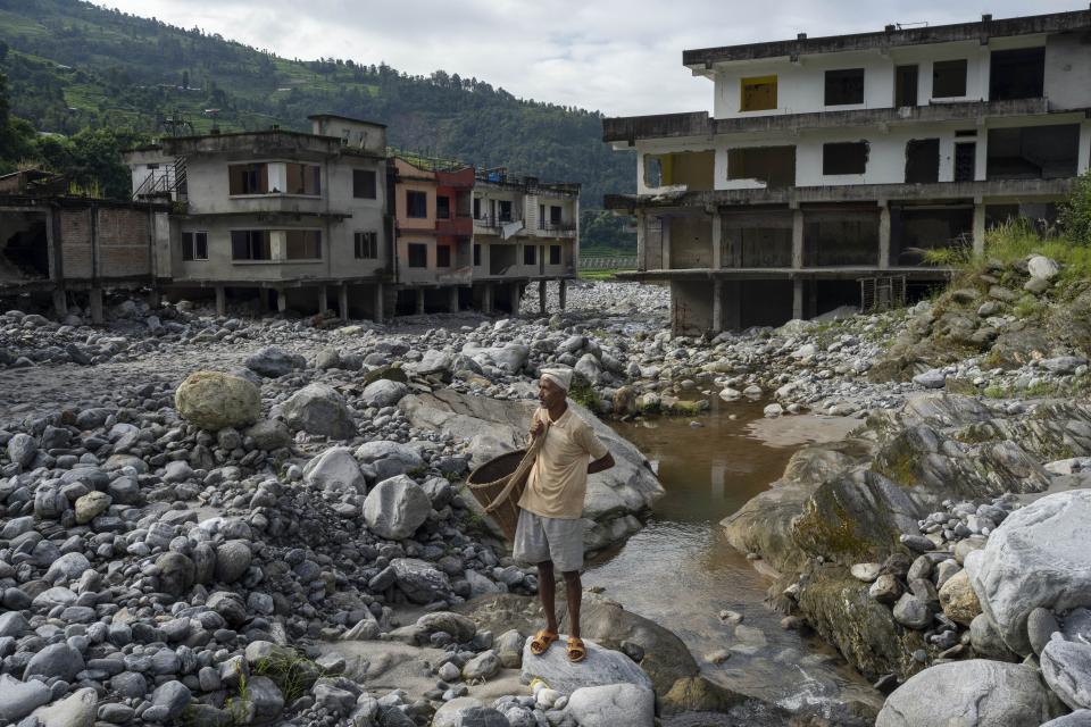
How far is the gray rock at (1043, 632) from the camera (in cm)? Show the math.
Endpoints: (1037, 607), (1037, 656)
Actual span ≈ 36.4 cm
Span in the image = 656 - 607 = 49 px
Focal length ≈ 960 px
Depth = focal length × actual span / span in the image = 960 × 36.4 / 49 = 713.1 cm
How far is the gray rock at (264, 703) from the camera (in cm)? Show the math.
Endpoints: (264, 676), (264, 724)
Actual span ≈ 34.1 cm
Span in the image = 724 - 676 = 48 px
Depth = focal length × actual span / span in the image = 960 × 34.1 / 48 = 682.0 cm
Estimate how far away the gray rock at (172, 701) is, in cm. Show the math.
Endpoints: (167, 681), (167, 722)
Actual span ≈ 27.8 cm
Span in the image = 722 - 681 = 41 px
Depth = focal length × actual span / span in the image = 960 × 27.8 / 41 = 650.9 cm
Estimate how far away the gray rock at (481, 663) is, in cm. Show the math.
Endpoints: (463, 666), (500, 666)
Actual span ≈ 30.4 cm
Span in the image = 500 - 463 = 37 px
Depth = focal length × actual span / span in the image = 960 × 30.4 / 37 = 788.8 cm
